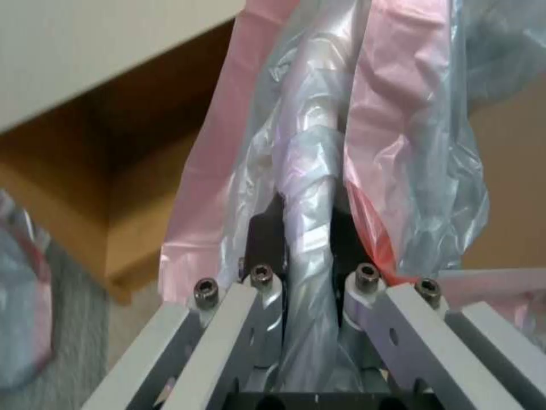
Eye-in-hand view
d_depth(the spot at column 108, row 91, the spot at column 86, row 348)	12 cm
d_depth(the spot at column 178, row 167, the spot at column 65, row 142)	10 cm
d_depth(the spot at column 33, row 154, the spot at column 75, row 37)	10 cm
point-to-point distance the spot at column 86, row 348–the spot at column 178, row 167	28 cm
